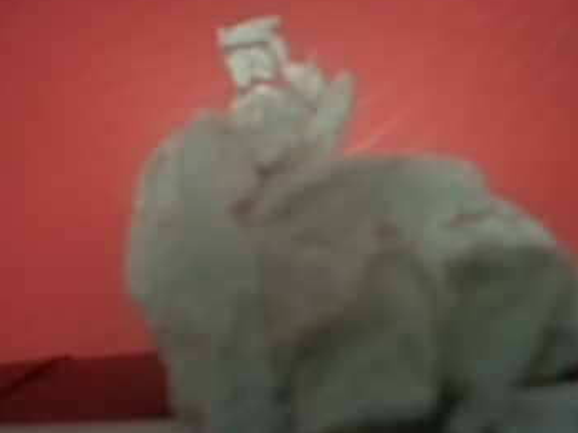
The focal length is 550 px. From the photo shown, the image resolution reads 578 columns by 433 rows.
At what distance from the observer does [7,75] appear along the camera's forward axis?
13.7 centimetres

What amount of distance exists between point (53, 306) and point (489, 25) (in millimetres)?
131

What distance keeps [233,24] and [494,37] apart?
0.220ft

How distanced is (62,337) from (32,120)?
2.14 inches

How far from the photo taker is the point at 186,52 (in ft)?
0.447

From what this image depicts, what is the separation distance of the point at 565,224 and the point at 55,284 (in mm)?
132

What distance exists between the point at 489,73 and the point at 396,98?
26mm

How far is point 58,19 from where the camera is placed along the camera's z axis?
13.6 centimetres

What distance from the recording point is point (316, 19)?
13.6cm

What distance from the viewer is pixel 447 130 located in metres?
0.137

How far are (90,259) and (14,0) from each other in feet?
0.218

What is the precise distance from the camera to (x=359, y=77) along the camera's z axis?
137 mm

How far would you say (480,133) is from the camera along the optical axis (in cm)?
13.7

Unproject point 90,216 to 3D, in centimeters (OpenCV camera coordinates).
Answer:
(-4.9, 0.0, 13.9)

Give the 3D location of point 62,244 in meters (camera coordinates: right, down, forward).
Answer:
(-0.056, 0.007, 0.140)

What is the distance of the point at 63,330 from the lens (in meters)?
0.141

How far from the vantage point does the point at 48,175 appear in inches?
5.45

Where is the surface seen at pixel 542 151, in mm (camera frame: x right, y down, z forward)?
(66, -17, 138)
